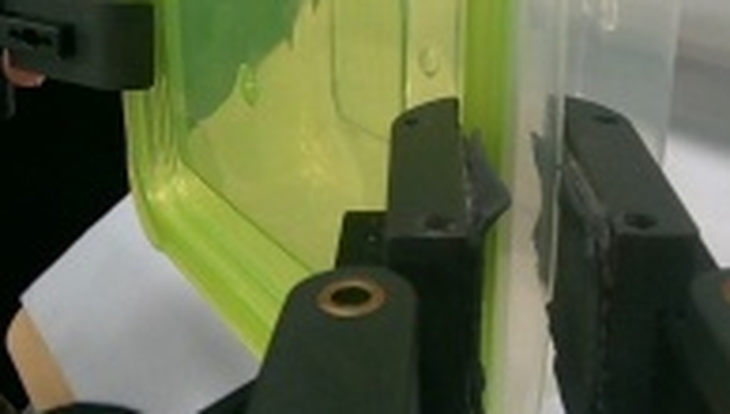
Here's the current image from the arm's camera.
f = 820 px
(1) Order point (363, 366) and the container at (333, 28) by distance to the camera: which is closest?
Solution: Should be point (363, 366).
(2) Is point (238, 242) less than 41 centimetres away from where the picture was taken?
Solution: Yep.
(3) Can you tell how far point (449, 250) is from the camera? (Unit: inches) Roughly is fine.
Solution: About 3 inches from the camera.
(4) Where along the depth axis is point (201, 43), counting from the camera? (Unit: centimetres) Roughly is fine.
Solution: Looks like 21 centimetres.
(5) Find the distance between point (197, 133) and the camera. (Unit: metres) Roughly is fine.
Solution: Approximately 0.23 metres.
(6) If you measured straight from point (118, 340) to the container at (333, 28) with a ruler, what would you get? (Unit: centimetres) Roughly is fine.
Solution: They're about 32 centimetres apart.
